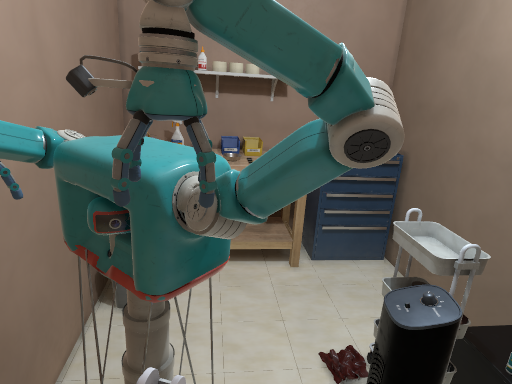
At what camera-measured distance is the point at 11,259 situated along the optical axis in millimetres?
1285

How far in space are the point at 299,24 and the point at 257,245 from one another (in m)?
2.544

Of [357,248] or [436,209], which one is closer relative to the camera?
[436,209]

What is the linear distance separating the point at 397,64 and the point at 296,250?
1865mm

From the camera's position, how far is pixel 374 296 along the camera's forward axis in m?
2.572

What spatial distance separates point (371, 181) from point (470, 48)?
3.764 feet

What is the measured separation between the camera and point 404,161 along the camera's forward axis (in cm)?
290.2

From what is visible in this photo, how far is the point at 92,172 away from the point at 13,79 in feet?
2.867

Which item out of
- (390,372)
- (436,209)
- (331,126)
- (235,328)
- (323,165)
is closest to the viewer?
(331,126)

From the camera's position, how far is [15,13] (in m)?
1.278

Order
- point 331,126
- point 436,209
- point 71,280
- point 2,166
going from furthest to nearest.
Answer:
point 436,209
point 71,280
point 2,166
point 331,126

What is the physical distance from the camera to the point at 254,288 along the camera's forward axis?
8.442 feet

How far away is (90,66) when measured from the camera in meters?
2.088

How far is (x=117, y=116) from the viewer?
2726 millimetres

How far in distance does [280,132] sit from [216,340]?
1845 mm

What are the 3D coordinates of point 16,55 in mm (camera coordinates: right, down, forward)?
(-899, -512, 1290)

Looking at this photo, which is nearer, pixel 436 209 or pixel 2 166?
pixel 2 166

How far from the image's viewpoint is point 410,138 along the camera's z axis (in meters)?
2.822

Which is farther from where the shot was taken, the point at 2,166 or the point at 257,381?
the point at 257,381

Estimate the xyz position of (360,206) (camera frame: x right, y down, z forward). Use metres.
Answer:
(0.893, 0.124, 2.938)

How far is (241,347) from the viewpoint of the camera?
199.3cm

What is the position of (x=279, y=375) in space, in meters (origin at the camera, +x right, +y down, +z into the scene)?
(0.124, 0.971, 1.819)

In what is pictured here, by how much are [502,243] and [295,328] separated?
129.3 centimetres
